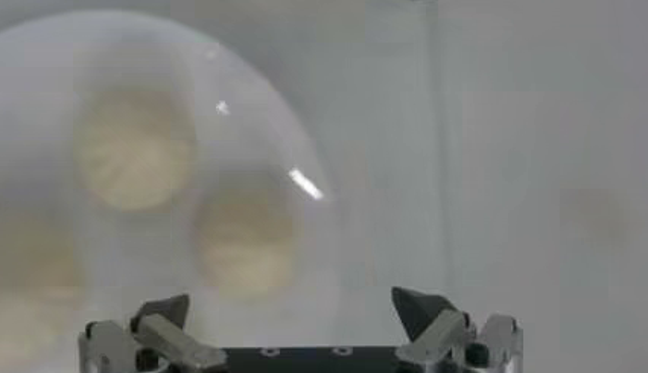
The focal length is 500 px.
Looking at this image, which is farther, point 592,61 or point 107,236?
point 592,61

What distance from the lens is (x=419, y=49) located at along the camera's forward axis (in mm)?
547

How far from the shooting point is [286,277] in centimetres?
39.6

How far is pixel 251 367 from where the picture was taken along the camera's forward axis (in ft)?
0.507

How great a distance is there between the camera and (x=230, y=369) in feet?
0.499

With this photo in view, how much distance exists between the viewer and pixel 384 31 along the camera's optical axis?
20.13 inches

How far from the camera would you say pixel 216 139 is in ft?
1.195

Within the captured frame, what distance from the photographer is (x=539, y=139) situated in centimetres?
49.3

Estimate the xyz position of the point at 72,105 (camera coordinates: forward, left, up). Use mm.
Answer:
(294, 155, 50)

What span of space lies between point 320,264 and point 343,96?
155mm

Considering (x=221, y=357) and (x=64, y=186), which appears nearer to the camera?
(x=221, y=357)

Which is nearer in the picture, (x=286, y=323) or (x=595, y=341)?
(x=286, y=323)

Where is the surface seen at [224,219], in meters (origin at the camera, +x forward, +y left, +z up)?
(0.365, 0.074, -0.025)

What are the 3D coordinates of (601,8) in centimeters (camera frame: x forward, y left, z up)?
(45.4, -23.7, 15.3)

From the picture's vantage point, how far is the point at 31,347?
0.889 ft

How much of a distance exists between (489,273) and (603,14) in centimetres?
25.8

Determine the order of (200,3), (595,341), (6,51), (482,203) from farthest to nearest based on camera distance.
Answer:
1. (482,203)
2. (595,341)
3. (200,3)
4. (6,51)

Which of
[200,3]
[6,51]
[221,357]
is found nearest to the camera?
[221,357]

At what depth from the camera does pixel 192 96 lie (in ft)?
1.149

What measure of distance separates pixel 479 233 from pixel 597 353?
0.484 feet

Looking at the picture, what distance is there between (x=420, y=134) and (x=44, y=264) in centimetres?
37.9

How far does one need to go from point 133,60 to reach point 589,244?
40.2 centimetres

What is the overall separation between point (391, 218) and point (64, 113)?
0.308 meters
